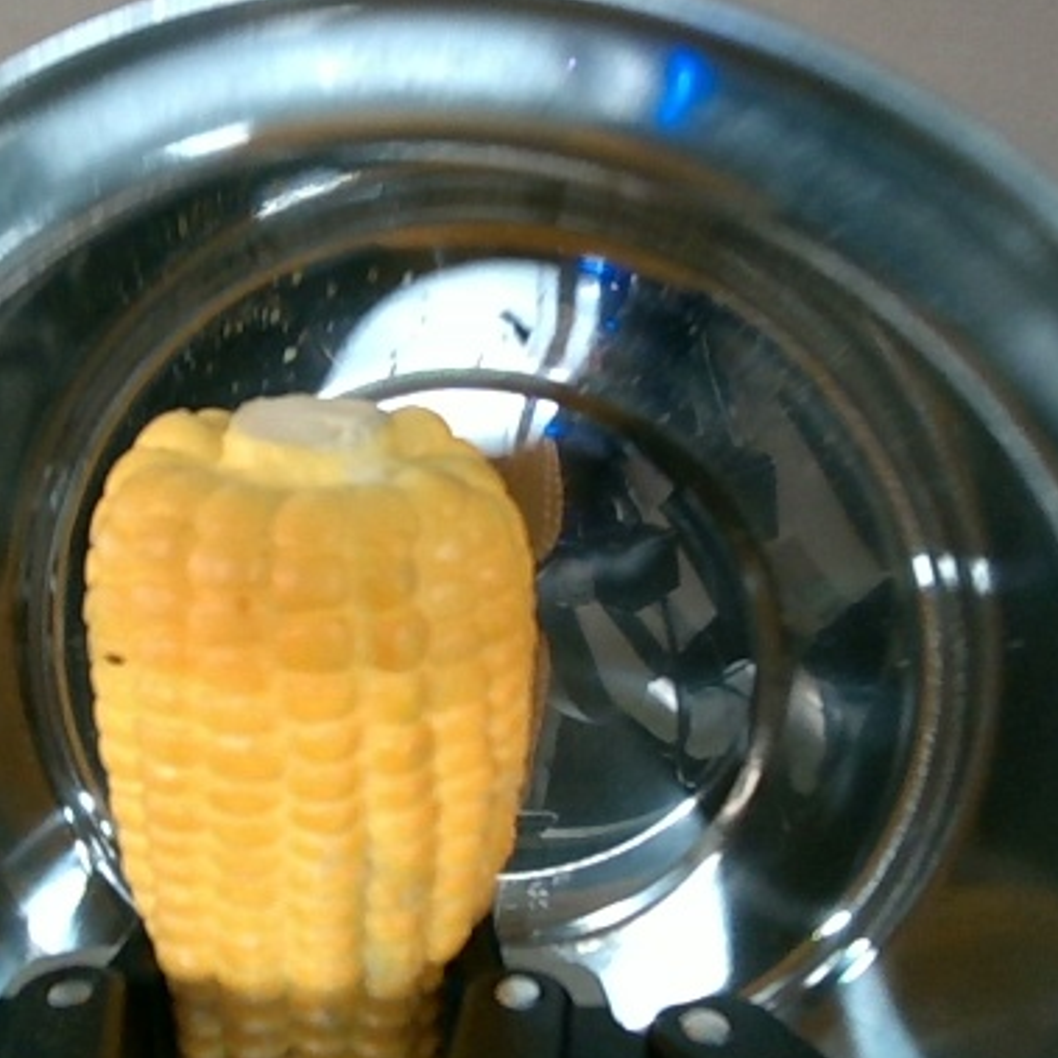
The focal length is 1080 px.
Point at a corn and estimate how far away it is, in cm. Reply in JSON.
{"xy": [308, 609], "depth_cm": 10.3}
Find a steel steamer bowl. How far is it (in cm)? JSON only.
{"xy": [905, 498], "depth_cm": 21.0}
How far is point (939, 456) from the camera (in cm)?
20.0
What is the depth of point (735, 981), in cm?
22.7
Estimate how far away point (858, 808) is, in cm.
22.3
